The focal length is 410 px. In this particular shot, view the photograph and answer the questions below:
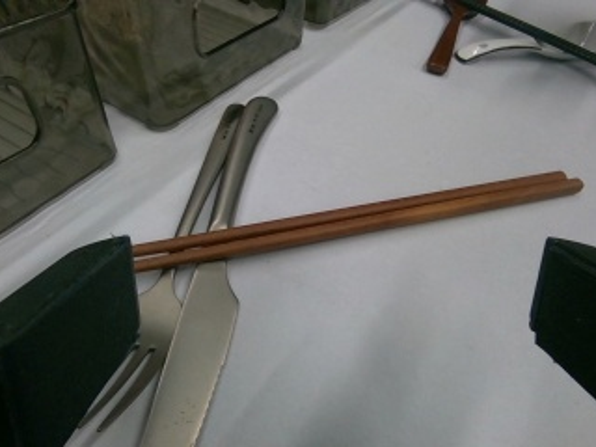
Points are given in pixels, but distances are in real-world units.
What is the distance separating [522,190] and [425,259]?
74mm

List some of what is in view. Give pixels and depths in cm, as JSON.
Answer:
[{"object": "steel knife", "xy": [196, 358], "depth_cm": 14.6}]

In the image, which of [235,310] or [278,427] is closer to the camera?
[278,427]

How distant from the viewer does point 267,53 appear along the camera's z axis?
277 millimetres

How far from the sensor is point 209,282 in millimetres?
166

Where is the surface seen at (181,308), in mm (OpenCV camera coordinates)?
(-46, 33, 159)

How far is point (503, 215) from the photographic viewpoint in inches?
8.27

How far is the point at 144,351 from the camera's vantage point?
144 millimetres

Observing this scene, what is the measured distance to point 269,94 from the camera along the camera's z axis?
0.26 m

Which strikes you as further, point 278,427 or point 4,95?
point 4,95

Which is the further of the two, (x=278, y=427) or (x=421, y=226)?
(x=421, y=226)

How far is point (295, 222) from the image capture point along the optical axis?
7.15 inches

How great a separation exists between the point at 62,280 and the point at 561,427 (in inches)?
6.54

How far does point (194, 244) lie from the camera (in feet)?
0.56

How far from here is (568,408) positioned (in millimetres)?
147

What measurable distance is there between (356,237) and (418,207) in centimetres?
3.4

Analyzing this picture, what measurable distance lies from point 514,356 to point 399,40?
0.880 ft

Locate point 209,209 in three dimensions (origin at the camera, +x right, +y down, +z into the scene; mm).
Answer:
(-42, -7, 192)
